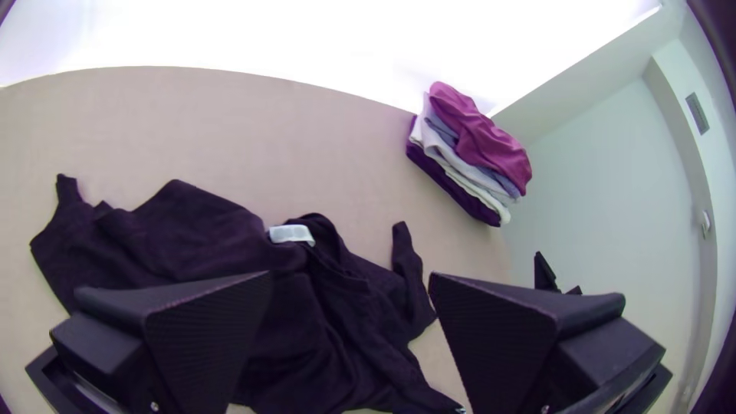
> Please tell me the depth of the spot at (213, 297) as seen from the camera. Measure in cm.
roughly 6.3 centimeters
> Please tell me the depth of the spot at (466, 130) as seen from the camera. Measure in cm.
roughly 47.4 centimeters
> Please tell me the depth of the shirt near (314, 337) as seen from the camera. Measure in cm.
roughly 21.3 centimeters
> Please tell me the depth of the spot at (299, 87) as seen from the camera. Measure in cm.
roughly 42.9 centimeters
